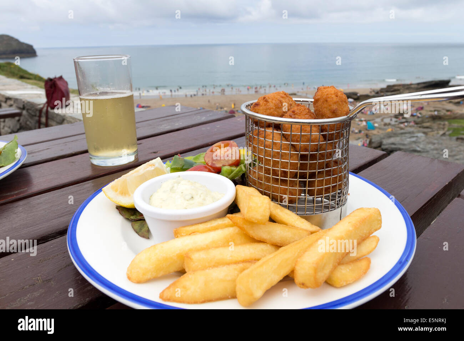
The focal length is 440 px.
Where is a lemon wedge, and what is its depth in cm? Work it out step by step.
Position in the image: (132, 182)
Edges: (109, 199), (162, 162)
Size in the image = √((162 − 109)² + (199 − 162)²) = 65 px
True size ≈ 6.0 cm
Depth = focal length × true size / size in the image = 440 × 6.0 / 65 = 40.6 cm
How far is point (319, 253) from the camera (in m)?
0.28
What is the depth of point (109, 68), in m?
0.51
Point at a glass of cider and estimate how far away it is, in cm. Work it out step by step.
Position in the image: (107, 107)
Edges: (100, 55), (114, 165)
Size in the image = √((114 − 100)² + (165 − 55)²) = 111 px
True size ≈ 12.8 cm
Depth = focal length × true size / size in the image = 440 × 12.8 / 111 = 50.7 cm
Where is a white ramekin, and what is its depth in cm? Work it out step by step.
Position in the image: (186, 215)
Edges: (143, 214), (235, 189)
Size in the image = √((235 − 143)² + (214 − 189)²) = 95 px
True size ≈ 7.7 cm
Depth = focal length × true size / size in the image = 440 × 7.7 / 95 = 35.7 cm
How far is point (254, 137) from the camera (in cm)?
38.8
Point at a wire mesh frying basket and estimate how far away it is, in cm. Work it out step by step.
Position in the image: (298, 159)
Edges: (241, 107), (346, 196)
Size in the image = √((346 − 241)² + (196 − 107)²) = 138 px
True size ≈ 11.6 cm
Depth = focal length × true size / size in the image = 440 × 11.6 / 138 = 37.0 cm
